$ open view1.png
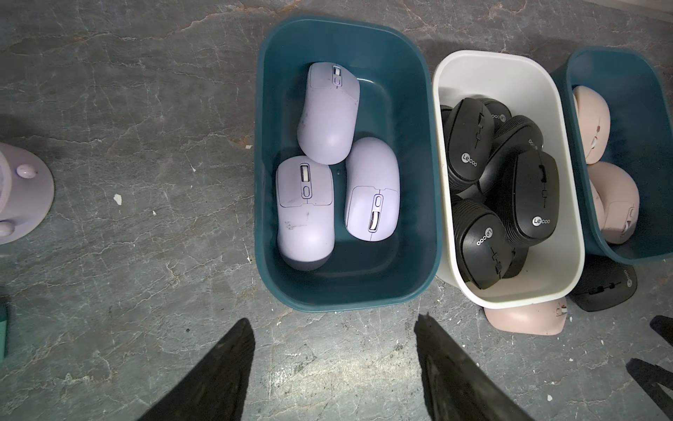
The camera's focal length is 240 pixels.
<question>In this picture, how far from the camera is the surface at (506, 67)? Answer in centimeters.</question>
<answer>27.0 centimetres</answer>
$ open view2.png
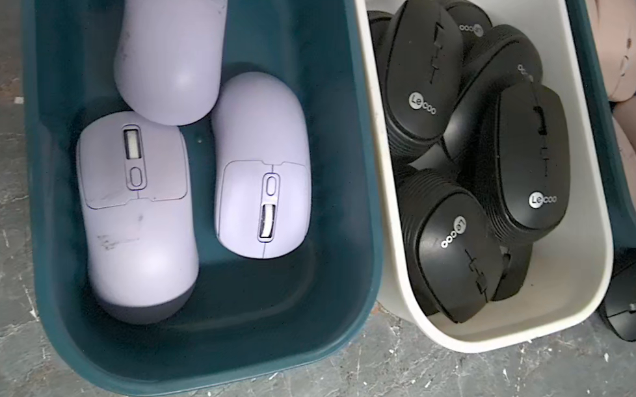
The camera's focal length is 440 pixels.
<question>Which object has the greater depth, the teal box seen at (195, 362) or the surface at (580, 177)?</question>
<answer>the surface at (580, 177)</answer>
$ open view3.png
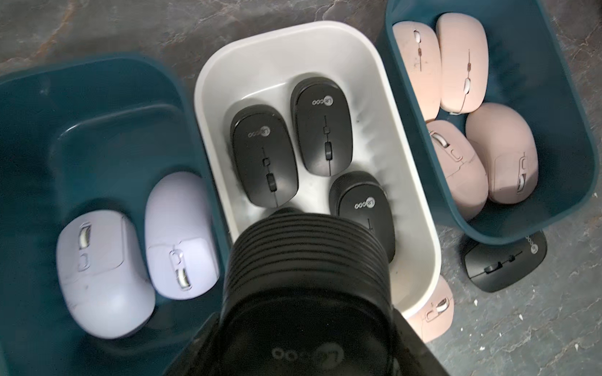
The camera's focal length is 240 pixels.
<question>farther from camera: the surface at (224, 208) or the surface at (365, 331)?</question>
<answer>the surface at (224, 208)</answer>
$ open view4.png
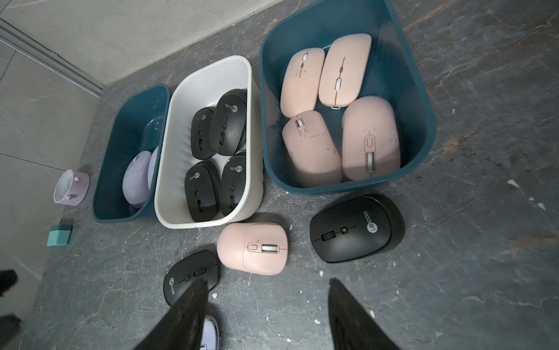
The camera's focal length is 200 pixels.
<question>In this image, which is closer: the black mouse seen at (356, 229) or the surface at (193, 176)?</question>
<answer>the black mouse seen at (356, 229)</answer>
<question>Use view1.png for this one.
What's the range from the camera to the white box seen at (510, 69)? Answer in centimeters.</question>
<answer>27.2 centimetres</answer>
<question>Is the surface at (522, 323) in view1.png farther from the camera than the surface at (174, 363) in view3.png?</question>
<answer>yes</answer>
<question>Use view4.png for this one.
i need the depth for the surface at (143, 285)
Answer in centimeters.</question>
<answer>34.2 centimetres</answer>
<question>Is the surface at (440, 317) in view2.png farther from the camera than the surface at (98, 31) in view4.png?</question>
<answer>no</answer>
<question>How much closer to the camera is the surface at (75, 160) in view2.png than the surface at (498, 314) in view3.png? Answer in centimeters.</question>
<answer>4.4 centimetres</answer>
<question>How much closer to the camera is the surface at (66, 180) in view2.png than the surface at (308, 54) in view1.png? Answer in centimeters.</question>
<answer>3.6 centimetres</answer>
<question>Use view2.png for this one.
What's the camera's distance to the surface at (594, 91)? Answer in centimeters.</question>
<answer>32.2 centimetres</answer>
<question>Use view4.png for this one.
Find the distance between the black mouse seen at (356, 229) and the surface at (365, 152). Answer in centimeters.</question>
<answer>7.9 centimetres</answer>
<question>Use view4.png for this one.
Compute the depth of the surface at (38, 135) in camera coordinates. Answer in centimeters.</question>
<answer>55.6 centimetres</answer>
